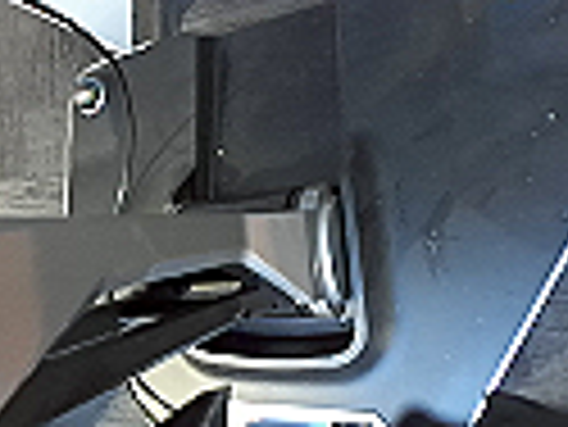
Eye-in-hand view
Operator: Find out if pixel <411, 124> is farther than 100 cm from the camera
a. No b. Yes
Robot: a.
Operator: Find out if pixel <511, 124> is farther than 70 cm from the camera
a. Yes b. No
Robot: b.
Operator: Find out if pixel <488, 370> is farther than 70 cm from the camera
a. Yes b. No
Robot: b.
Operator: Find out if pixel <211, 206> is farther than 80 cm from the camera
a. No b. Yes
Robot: a.
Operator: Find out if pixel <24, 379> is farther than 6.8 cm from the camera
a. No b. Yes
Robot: b.
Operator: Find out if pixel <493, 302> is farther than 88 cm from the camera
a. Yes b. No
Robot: b.
